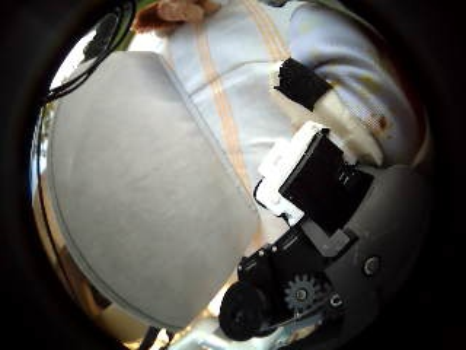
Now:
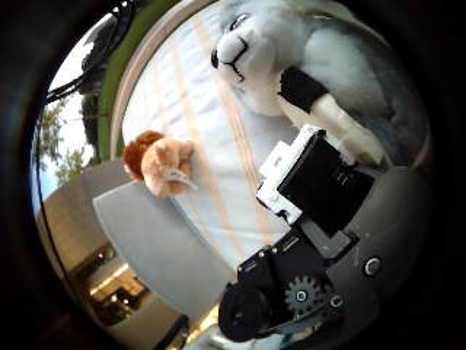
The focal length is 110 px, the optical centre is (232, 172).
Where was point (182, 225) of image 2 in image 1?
[172, 97]
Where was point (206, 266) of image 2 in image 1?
[206, 191]
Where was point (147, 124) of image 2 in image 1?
out of view
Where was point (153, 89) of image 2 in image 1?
out of view
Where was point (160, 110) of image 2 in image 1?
out of view
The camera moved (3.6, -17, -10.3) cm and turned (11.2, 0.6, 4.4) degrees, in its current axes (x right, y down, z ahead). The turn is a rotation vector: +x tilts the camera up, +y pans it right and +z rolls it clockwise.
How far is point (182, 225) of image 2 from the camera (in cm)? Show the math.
Same point in image 1: (172, 97)
Lens distortion: too large to triangulate
Depth ≈ 21.2 cm
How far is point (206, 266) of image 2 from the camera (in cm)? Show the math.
Same point in image 1: (206, 191)
Lens distortion: too large to triangulate
Depth ≈ 19.2 cm
